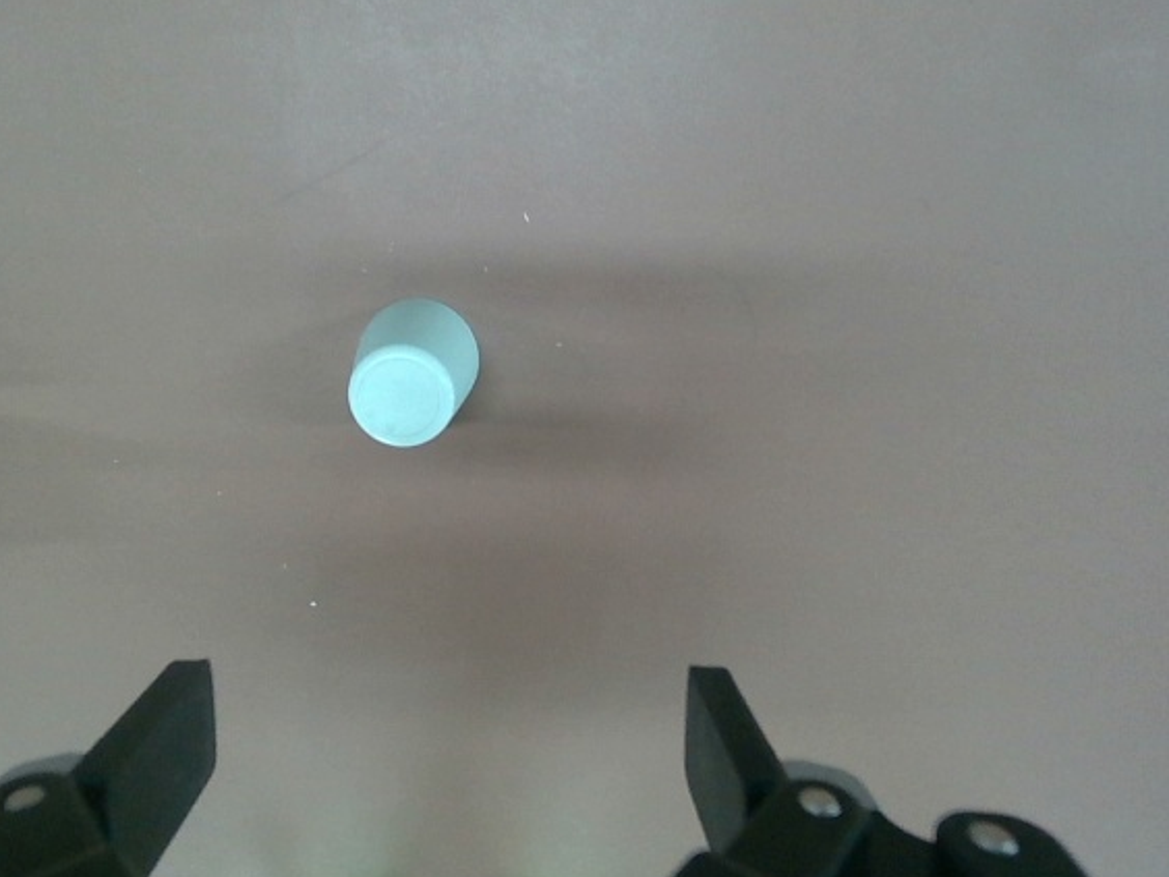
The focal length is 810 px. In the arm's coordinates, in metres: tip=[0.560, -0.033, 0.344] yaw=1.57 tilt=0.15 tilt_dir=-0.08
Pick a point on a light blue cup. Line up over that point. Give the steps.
Light blue cup: pixel (415, 363)
Where the gripper would land: (493, 342)
Error right in the image ≈ -0.038 m
Error up in the image ≈ 0.007 m (measured parallel to the ground, though from here the point appears below the landing spot)
Image right, in the arm's axes = (cos(yaw), sin(yaw)) = (cos(1.57), sin(1.57)) = (0.001, 1.000)
Image up, in the arm's axes = (-sin(yaw), cos(yaw)) = (-1.000, 0.001)
Move = error right × image right + error up × image up = -0.038 × (0.001, 1.000) + 0.007 × (-1.000, 0.001) = (-0.007, -0.038) m
Target = tip + move = (0.560, -0.033) + (-0.007, -0.038) = (0.553, -0.071) m
Length of the move = √((-0.007)² + (-0.038)²) = 0.039 m
Already lined up (within 0.02 m)? 0.039 ≥ 0.02, so no
